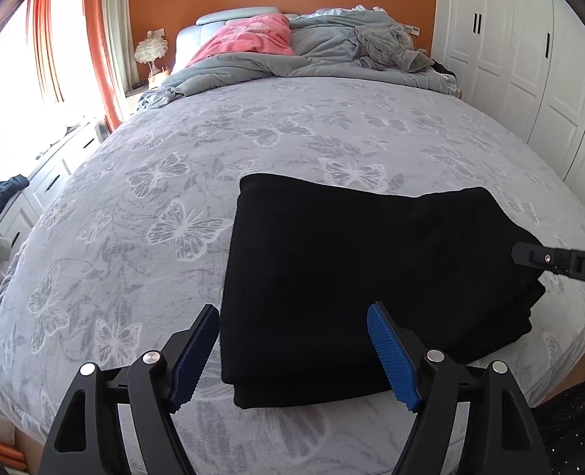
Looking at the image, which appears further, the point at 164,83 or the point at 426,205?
the point at 164,83

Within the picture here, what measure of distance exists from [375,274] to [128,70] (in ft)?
7.947

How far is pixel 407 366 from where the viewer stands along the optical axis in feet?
0.221

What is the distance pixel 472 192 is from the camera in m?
0.238

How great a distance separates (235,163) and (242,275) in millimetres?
262

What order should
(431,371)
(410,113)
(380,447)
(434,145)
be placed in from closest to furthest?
1. (431,371)
2. (380,447)
3. (434,145)
4. (410,113)

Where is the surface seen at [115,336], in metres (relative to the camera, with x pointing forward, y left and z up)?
(0.185, 0.181, -0.098)

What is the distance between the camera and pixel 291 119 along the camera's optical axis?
0.537m

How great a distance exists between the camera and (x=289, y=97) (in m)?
0.692

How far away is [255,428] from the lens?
0.468ft

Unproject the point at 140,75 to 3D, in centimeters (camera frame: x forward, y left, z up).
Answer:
(151.2, 137.0, 147.3)

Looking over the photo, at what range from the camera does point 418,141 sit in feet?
1.561

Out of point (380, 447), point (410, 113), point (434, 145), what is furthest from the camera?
point (410, 113)

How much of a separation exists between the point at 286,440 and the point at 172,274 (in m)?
0.196

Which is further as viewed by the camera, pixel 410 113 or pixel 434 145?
pixel 410 113

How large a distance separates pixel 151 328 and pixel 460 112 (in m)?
1.238

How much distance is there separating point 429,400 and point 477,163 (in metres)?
0.593

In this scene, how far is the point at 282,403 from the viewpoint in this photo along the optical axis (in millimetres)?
138

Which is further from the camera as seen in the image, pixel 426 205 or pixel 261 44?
pixel 261 44

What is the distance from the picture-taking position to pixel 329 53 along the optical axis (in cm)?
109.9

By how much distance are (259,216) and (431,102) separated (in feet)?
3.388

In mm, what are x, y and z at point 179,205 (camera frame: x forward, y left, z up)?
(319, 160, 46)

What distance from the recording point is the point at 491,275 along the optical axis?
0.172 m
